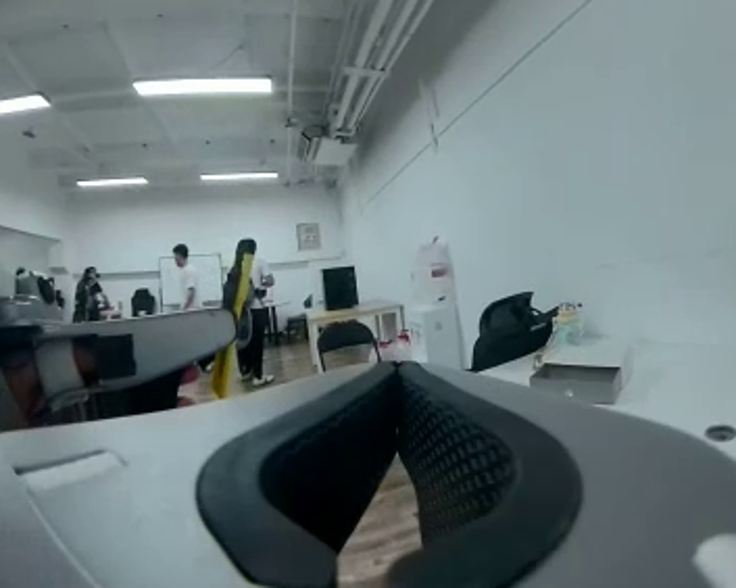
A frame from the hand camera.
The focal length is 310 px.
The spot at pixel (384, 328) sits 404.4 centimeters from the camera.
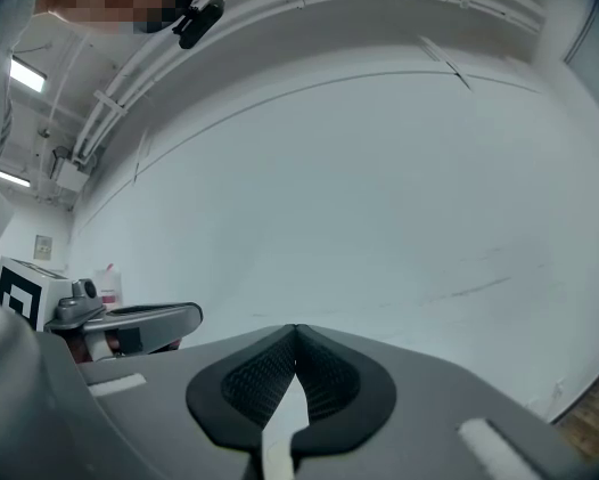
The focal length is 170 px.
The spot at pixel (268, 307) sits 61.7 centimeters from the camera.
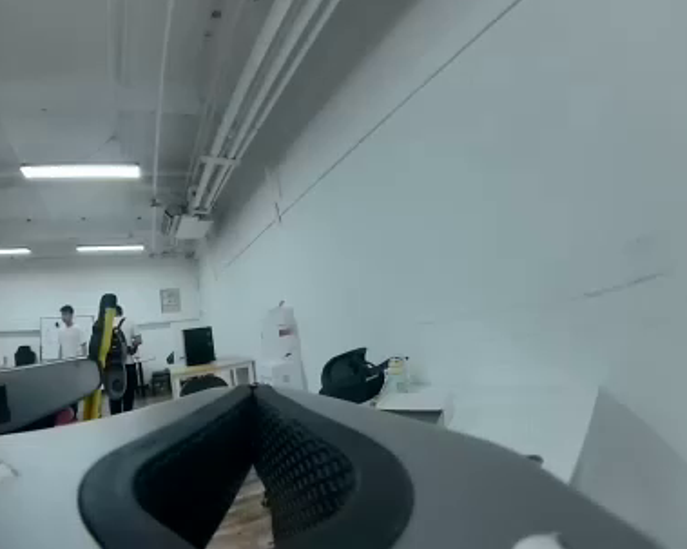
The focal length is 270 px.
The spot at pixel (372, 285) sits 165.6 centimeters from the camera.
